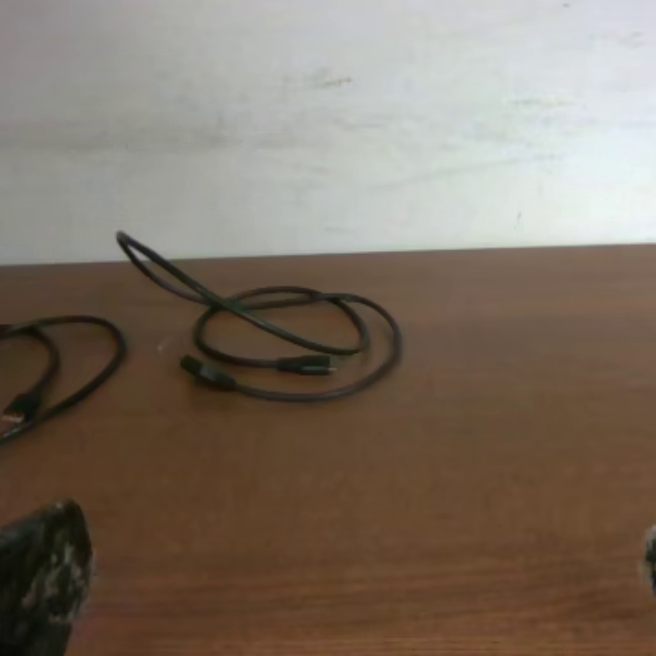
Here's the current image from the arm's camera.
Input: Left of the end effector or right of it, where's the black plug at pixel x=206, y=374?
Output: left
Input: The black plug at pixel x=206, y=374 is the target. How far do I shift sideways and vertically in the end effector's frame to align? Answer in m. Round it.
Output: 0.13 m to the left and 0.15 m down
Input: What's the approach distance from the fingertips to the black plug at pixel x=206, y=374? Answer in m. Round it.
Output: 0.30 m
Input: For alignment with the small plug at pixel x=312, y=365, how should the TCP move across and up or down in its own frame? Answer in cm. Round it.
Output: 5 cm to the left and 15 cm down
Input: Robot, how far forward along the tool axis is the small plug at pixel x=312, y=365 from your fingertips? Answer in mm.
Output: 314 mm
